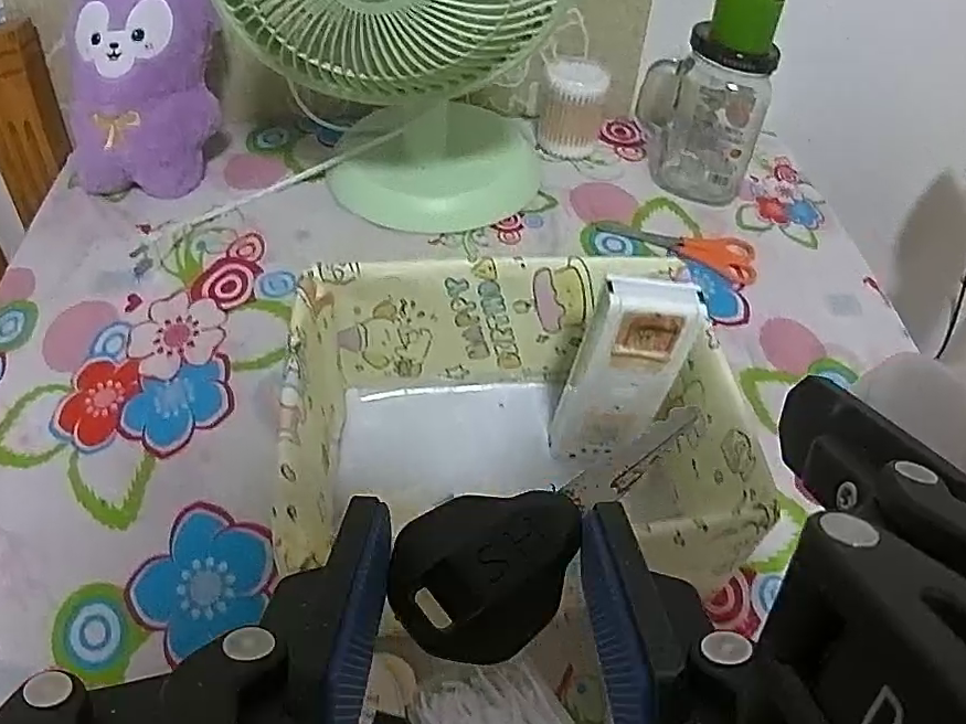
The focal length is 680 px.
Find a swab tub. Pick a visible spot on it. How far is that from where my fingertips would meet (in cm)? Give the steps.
Where the fingertips would meet: pixel (478, 518), depth ≈ 13.1 cm
Swab tub: pixel (574, 106), depth ≈ 53.3 cm
Forward = object depth - fingertip depth = 53.3 - 13.1 = 40.2 cm
Right of the fingertips ≈ 7.9 cm
Down from the fingertips ≈ -22.8 cm
Straight-line distance = sqrt(forward^2 + right^2 + down^2) = sqrt(40.2^2 + 7.9^2 + (-22.8)^2) = 46.9 cm
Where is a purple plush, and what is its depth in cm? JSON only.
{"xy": [141, 67], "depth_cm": 44.0}
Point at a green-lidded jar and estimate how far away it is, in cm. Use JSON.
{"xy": [715, 112], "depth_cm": 47.7}
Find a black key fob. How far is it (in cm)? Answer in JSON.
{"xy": [484, 575], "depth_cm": 11.4}
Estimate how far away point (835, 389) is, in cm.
11.2
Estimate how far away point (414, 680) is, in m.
0.28
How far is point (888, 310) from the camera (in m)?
0.47
